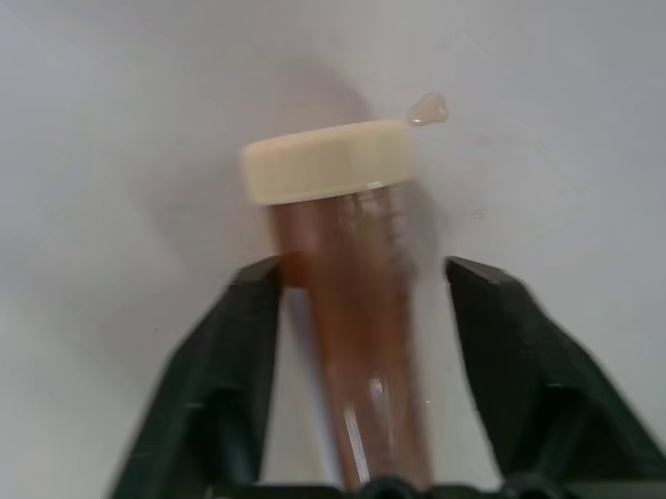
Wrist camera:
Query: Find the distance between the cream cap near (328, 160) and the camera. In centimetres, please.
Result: I'd estimate 8.1cm.
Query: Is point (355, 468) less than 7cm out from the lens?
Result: no
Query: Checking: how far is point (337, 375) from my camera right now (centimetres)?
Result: Close to 9.9cm.
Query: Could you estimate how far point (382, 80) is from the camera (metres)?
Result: That's 0.100m.
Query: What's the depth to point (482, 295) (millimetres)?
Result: Approximately 83mm.
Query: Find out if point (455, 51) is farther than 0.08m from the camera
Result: yes
